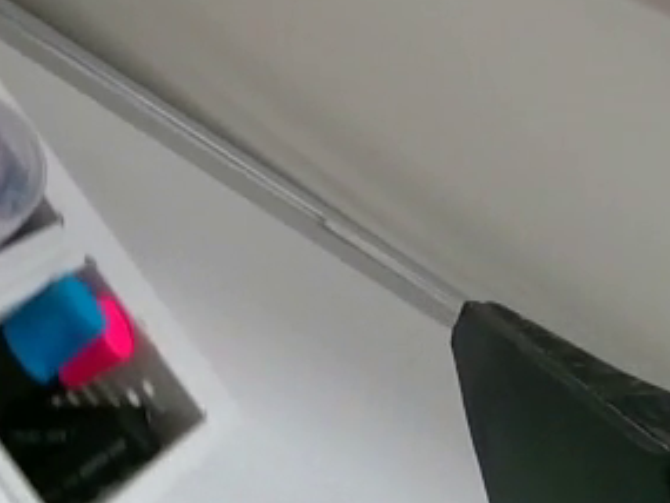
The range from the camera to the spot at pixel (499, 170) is 59.5 centimetres.
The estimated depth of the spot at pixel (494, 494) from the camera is 13.6 centimetres.
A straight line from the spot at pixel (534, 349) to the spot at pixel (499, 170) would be 48.4 centimetres long.
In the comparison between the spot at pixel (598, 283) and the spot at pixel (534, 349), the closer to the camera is the spot at pixel (534, 349).
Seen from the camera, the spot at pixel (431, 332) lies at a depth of 64.1 centimetres.
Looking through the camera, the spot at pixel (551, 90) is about 53.7 centimetres away.
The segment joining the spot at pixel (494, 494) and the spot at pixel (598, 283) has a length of 54.5 centimetres.
